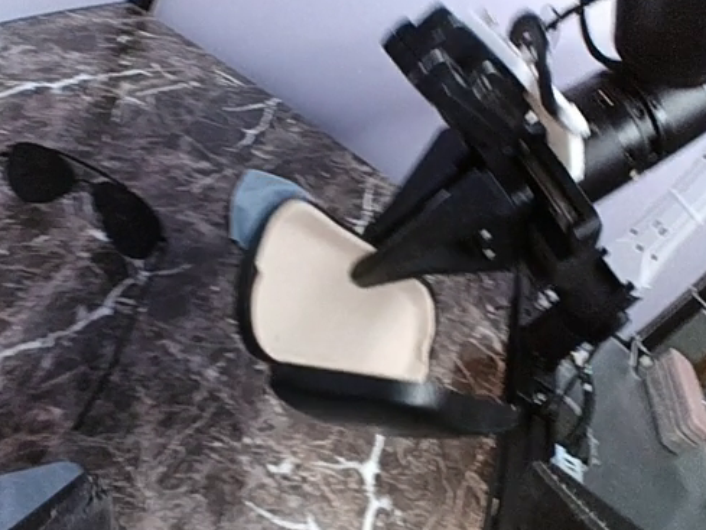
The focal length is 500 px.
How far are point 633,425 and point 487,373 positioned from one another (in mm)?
296

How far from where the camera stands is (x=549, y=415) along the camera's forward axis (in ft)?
1.623

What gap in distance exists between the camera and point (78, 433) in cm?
24.1

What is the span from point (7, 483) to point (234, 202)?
1.025 ft

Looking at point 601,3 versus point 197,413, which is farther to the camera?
point 601,3

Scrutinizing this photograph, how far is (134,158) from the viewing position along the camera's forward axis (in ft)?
1.370

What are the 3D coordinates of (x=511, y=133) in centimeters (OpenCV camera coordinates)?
(5.4, -4.3, 15.7)

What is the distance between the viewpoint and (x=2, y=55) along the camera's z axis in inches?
15.70

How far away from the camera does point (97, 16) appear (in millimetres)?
556

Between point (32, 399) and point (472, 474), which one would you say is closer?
point (32, 399)

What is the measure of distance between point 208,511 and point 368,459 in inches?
5.12

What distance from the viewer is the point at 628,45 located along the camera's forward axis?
17.0cm

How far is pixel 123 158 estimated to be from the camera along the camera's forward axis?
1.347 ft

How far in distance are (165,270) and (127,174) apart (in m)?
0.111

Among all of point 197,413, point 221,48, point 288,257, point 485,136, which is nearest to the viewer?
point 485,136

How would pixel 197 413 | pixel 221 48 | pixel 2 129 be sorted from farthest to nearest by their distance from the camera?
pixel 221 48 > pixel 2 129 > pixel 197 413

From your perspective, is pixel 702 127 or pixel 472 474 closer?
pixel 702 127

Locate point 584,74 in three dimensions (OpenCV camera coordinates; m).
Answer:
(0.319, -0.253, 0.592)

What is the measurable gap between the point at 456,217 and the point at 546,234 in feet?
0.130

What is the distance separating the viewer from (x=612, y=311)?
18.22 inches

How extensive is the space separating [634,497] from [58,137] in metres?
0.727

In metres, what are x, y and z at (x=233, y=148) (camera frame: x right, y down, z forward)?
(-0.129, -0.127, 0.516)

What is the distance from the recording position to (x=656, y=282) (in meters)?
0.692
